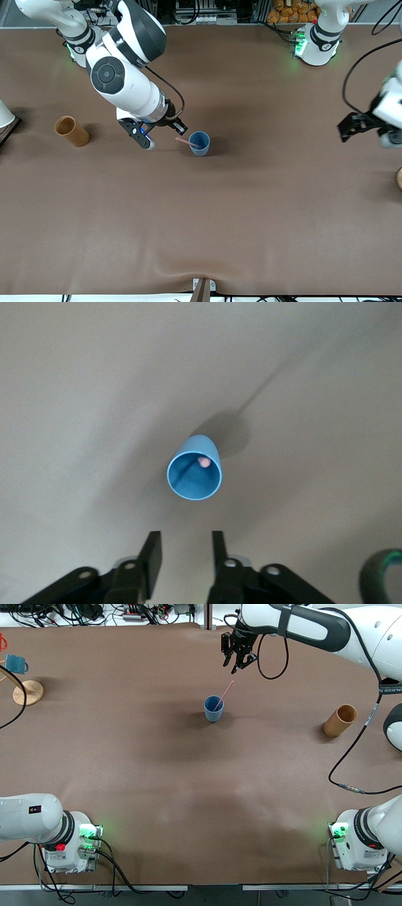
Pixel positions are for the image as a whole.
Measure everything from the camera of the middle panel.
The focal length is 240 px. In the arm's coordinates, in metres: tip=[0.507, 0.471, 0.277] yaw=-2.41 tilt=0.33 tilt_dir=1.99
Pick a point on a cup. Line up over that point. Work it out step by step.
Cup: at (194, 468)
Going straight down, the gripper lands at: (210, 422)
Error right in the image ≈ -0.025 m
Error up in the image ≈ -0.069 m
Image right, in the arm's axes = (cos(yaw), sin(yaw)) = (cos(-2.41), sin(-2.41)) = (-0.744, -0.668)
Image up, in the arm's axes = (-sin(yaw), cos(yaw)) = (0.668, -0.744)
Move = error right × image right + error up × image up = -0.025 × (-0.744, -0.668) + (-0.069) × (0.668, -0.744) = (-0.027, 0.068) m
Target = tip + move = (0.507, 0.471) + (-0.027, 0.068) = (0.480, 0.539) m
Length of the move = √((-0.027)² + 0.068²) = 0.073 m
Already lined up (within 0.02 m)? 0.073 ≥ 0.02, so no
